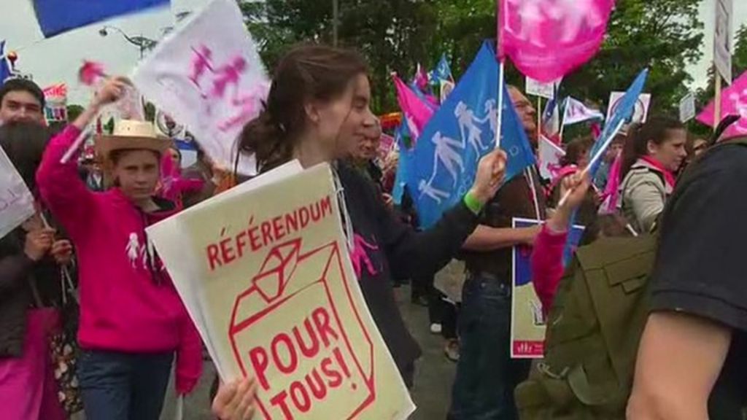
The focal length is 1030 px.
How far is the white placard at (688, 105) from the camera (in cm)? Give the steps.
Edges: (687, 93), (687, 121)
Real size ≈ 21.8 cm
Apparent size = 121 - 93 = 28 px
Distance from the camera = focal length · real size / apparent size = 1030 · 21.8 / 28 = 801.9 cm
